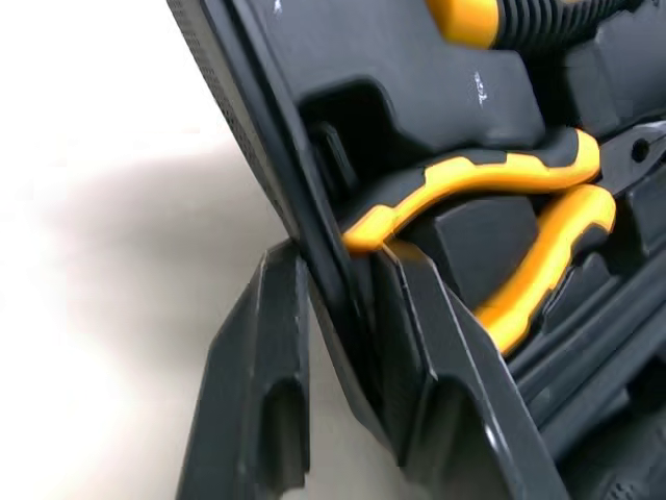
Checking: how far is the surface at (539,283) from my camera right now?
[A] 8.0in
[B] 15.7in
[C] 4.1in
[C] 4.1in
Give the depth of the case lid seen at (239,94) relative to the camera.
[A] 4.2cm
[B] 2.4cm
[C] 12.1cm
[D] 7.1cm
[D] 7.1cm
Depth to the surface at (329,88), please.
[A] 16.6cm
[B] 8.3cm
[B] 8.3cm
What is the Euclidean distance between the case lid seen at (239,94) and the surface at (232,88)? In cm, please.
0.4cm
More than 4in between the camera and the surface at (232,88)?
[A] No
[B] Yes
[A] No
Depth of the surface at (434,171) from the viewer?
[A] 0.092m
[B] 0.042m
[A] 0.092m
